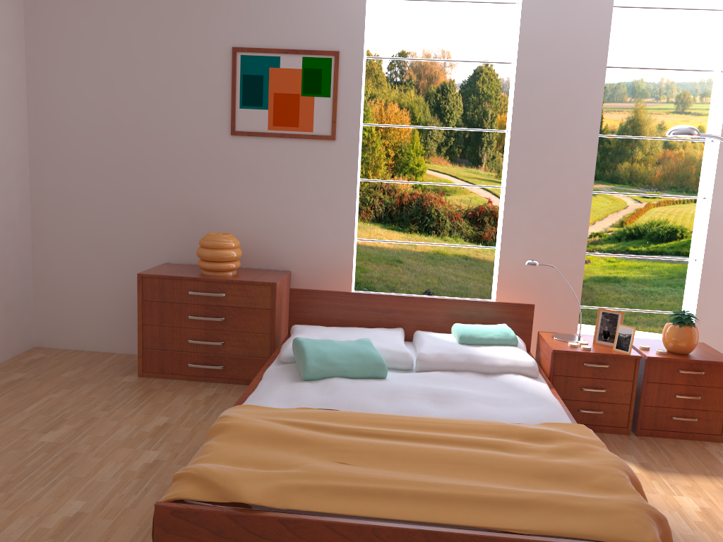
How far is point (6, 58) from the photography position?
3687 mm

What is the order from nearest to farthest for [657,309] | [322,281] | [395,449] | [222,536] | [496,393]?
[222,536]
[395,449]
[496,393]
[322,281]
[657,309]

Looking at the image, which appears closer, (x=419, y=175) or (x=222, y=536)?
(x=222, y=536)

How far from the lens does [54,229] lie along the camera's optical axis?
4.02 m

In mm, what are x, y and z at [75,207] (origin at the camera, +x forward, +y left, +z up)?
(3983, 1821, 402)

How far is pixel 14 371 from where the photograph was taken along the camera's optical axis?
3.67 m

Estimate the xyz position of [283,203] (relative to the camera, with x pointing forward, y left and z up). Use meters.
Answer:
(3.87, 0.48, 0.42)

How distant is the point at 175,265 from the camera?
12.9 feet

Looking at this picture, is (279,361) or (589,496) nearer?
(589,496)

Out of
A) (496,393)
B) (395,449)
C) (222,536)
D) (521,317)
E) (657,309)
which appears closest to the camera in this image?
(222,536)

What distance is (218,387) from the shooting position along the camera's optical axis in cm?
359

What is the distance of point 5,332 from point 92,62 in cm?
173

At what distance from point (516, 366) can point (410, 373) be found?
20.7 inches

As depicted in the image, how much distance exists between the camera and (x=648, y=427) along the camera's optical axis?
3.20 m

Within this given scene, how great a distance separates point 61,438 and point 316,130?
2.16m

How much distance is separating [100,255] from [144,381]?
94 centimetres

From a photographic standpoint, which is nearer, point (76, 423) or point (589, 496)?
point (589, 496)

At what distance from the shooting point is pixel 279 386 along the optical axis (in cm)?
275

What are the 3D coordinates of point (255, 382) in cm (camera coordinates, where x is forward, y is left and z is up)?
(288, 49, -52)

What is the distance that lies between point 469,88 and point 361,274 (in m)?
1.98

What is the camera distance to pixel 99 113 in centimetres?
388

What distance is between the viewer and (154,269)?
3.75 meters

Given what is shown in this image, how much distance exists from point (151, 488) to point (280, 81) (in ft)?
7.88
